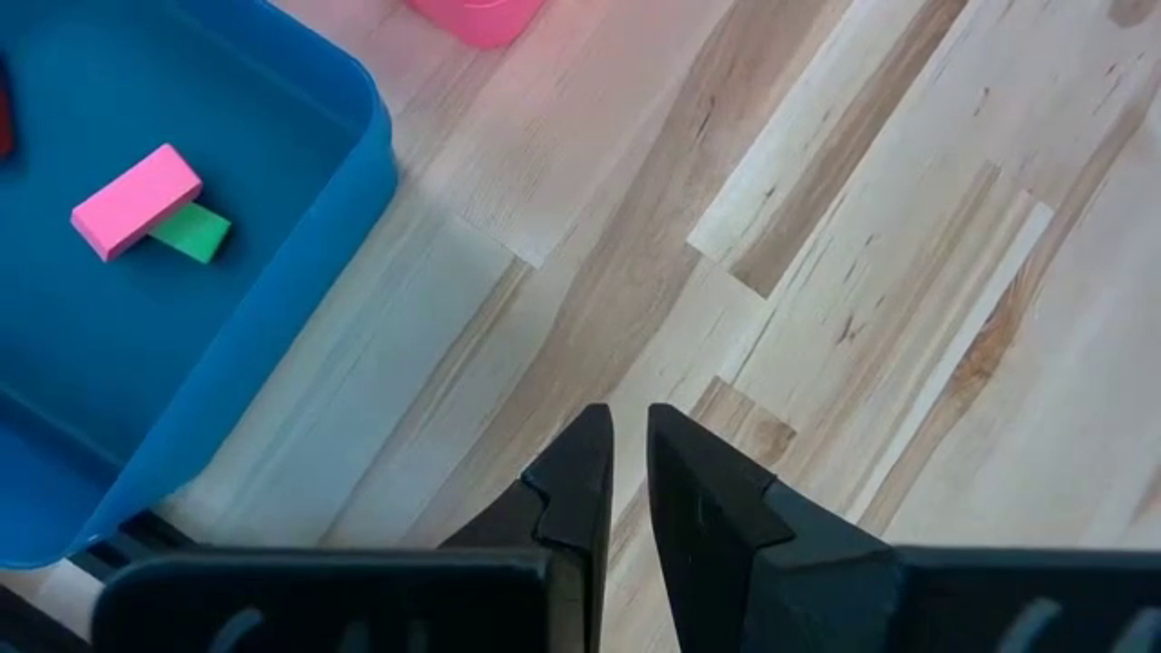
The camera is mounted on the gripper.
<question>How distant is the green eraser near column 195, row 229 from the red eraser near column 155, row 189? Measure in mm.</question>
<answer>About 19 millimetres.</answer>
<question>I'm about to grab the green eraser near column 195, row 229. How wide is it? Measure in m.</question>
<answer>Just about 0.022 metres.</answer>
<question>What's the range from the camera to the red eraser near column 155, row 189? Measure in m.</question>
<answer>Depth: 0.226 metres.</answer>
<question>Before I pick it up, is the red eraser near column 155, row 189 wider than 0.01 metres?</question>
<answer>yes</answer>
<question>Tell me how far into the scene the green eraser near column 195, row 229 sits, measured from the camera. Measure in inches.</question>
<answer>9.2 inches.</answer>
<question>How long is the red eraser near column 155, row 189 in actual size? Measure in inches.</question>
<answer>1.8 inches or so.</answer>
